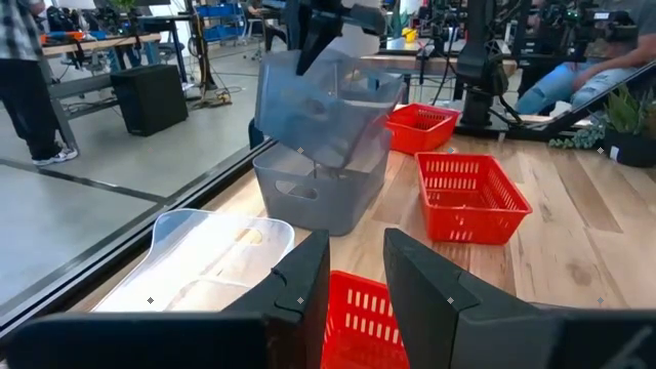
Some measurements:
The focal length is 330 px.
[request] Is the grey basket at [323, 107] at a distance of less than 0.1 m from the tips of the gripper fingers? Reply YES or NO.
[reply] NO
